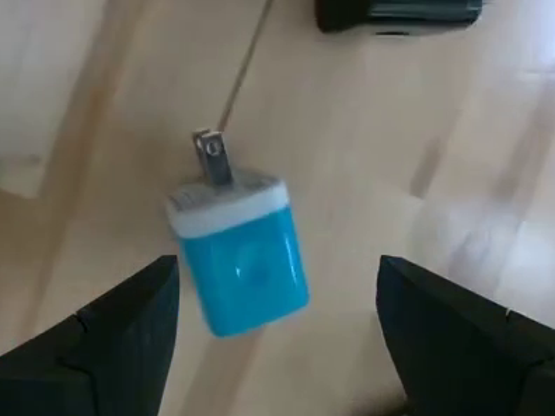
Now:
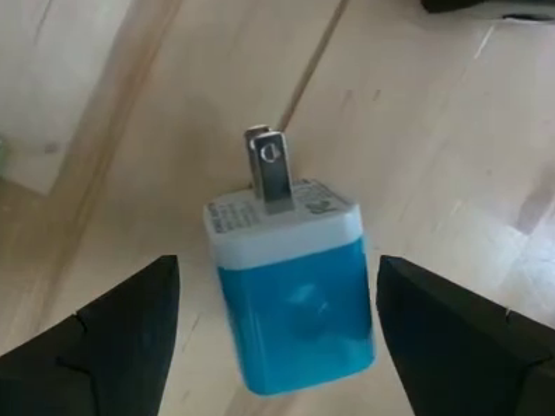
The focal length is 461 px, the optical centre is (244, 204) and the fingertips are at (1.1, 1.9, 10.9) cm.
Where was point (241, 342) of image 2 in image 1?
[203, 296]
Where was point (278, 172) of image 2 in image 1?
[221, 163]
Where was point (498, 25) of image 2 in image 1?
[375, 40]
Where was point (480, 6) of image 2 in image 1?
[356, 27]
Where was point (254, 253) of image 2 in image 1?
[207, 224]
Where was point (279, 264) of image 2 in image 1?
[226, 231]
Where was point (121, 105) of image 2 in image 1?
[90, 120]
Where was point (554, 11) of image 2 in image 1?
[408, 29]
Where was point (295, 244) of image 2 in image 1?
[237, 214]
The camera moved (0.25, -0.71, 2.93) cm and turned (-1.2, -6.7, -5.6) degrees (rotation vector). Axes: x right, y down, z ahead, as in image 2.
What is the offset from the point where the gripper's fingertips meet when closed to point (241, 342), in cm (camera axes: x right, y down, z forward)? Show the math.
Match in image 1: (203, 296)
Lens distortion: small
With the camera's turn undone = (203, 296) rotated by (1.2, 6.7, 5.6) degrees = (249, 284)
Disparity in y = 284 − 342 = -58 px
Pixels from centre = 284 − 204 = 80 px
Depth = (focal length × move down − pixels from centre × move ahead) ÷ disparity = (461 × (-0.71) − 80 × 2.93) ÷ (-58) = (-327.31 − 234.4) ÷ (-58) = -561.71 ÷ (-58) = 9.7 cm
Right of the camera = (x − centre x) × depth ÷ focal length = (241 − 244) × 9.7 ÷ 461 = -0.1 cm
Down from the camera = (y − centre y) × depth ÷ focal length = (342 − 204) × 9.7 ÷ 461 = 2.9 cm
Offset = (right, down, depth) − fingertips = (-0.1, 2.9, 9.7) − (1.1, 1.9, 10.9) = (-1.2, 1.0, -1.2) cm
Between the fingers? yes
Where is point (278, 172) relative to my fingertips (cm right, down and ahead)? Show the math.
Match in image 1: (221, 163)
Lens distortion: small, but the shift is too small to rely on once the turn is undone
Depth ≈ 10.0 cm
Right of the camera = (x − centre x) × depth ÷ focal length = (278 − 244) × 10.0 ÷ 461 = 0.7 cm
Down from the camera = (y − centre y) × depth ÷ focal length = (172 − 204) × 10.0 ÷ 461 = -0.7 cm
Offset = (right, down, depth) − fingertips = (0.7, -0.7, 10.0) − (1.1, 1.9, 10.9) = (-0.4, -2.6, -0.9) cm
Between the fingers? no
